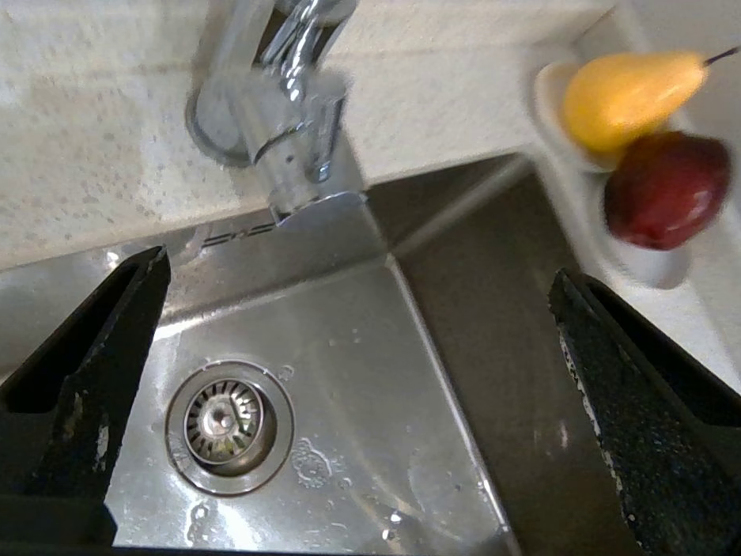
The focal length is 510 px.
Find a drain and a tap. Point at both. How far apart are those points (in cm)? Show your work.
Drain: pixel (229, 421), depth ~ 47.1 cm
Tap: pixel (265, 107), depth ~ 23.6 cm
Offset across the image ~ 21.3 cm
Depth offset = 47.1 - 23.6 = 23.5 cm
Straight-line distance = sqrt(offset across the image**2 + depth offset**2) = sqrt(21.3**2 + 23.5**2) = 31.7 cm
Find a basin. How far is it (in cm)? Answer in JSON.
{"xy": [360, 325], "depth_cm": 55.4}
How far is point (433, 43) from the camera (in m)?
0.401
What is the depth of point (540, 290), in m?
0.461
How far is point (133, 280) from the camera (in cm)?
11.1
